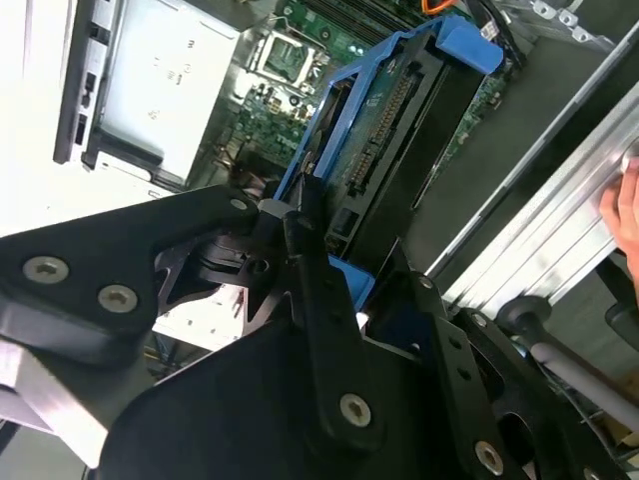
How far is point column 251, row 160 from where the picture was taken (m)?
0.410 m
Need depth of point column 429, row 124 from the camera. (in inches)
4.6 in
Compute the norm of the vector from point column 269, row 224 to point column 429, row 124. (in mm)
55 mm
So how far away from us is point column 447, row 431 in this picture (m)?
0.071 m
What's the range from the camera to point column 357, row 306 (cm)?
12.3 cm
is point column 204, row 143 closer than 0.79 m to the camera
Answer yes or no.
Yes
